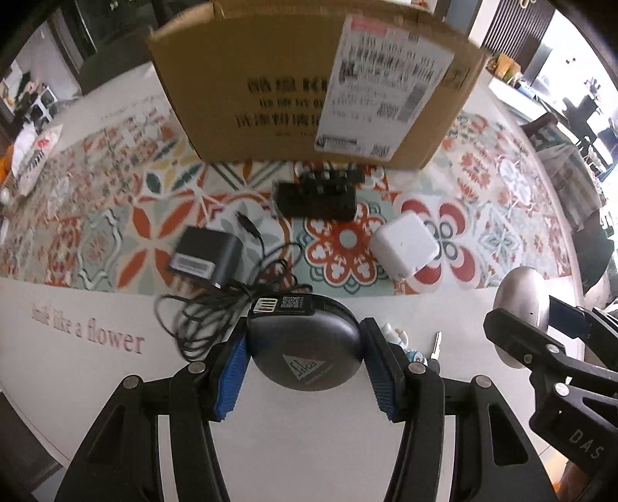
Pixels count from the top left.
[request] Measured from the camera, is the dark round case at [304, 341] farther than the cardboard box at [309, 77]? Yes or no?
[reply] no
[request] Would you say the point at [204, 297] is behind the point at [257, 249], depth-wise, from the camera's view? Yes or no?
[reply] no
[request] Estimate depth: the point at [282, 263].
[reply] 18.4 centimeters, roughly.
[request] Quick one: depth of the point at [439, 301]?
[reply] Close to 18.3 centimeters.
[request] Looking at this photo, what's the depth of the point at [310, 302]?
[reply] Close to 10.2 centimeters.
[request] Which is farther out, the point at [309, 352] or the point at [200, 172]?
[reply] Probably the point at [200, 172].
